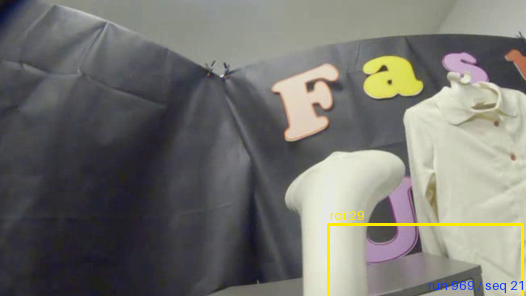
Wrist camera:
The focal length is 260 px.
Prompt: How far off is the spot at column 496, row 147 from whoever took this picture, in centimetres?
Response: ~40.3 cm.

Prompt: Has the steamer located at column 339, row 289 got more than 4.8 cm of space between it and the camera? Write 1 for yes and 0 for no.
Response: 1

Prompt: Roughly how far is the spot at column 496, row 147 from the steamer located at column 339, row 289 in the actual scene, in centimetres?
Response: ~55.7 cm.

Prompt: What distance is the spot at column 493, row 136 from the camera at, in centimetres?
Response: ~41.6 cm.

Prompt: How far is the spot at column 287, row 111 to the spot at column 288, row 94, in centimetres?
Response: ~8.6 cm.

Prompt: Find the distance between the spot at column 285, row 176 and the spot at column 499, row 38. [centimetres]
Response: ~134.4 cm.

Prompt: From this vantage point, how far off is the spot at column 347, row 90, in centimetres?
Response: ~94.5 cm.

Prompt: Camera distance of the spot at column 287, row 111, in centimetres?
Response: ~98.9 cm.

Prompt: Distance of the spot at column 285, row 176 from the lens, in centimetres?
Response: ~90.1 cm.

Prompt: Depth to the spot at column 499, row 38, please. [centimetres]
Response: ~83.8 cm.

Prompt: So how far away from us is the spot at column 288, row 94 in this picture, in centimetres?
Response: ~101.6 cm.

